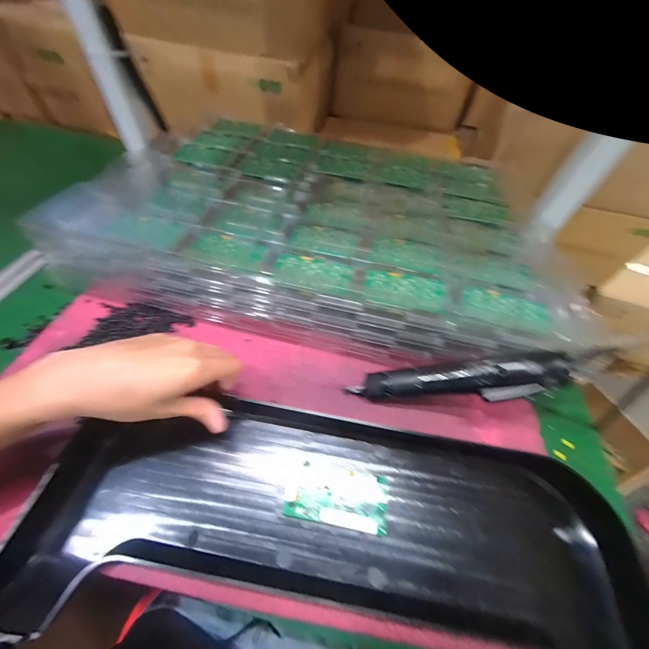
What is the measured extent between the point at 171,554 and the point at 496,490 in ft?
1.027

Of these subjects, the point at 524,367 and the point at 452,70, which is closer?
the point at 524,367

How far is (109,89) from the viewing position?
1.456ft

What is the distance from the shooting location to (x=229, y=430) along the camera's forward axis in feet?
0.971

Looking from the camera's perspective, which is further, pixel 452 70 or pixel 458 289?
pixel 452 70

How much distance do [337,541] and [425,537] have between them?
84 mm

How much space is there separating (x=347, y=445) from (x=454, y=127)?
1.476 meters

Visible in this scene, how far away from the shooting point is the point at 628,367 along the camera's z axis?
1.290 m

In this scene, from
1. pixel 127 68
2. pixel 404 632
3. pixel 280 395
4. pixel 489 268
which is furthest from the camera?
pixel 127 68

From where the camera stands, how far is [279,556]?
244mm

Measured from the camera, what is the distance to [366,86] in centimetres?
110.4

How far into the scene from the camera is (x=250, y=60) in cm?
74.0

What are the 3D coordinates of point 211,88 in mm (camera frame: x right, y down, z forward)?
(-325, -679, 803)

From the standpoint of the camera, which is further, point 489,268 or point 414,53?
point 414,53

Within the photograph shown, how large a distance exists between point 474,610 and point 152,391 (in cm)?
31.7

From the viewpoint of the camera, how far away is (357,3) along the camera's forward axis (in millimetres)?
923

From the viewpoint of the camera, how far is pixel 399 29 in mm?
1011

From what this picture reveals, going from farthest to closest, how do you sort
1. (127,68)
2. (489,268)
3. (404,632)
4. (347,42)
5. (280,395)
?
(347,42), (127,68), (489,268), (280,395), (404,632)

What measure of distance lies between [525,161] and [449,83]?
61.4cm

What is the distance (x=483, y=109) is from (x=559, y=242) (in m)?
0.635

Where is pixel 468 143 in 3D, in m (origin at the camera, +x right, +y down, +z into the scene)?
(0.649, -0.816, 1.260)

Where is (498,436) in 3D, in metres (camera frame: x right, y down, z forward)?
(0.201, 0.129, 0.321)

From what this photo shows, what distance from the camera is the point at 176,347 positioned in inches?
9.39
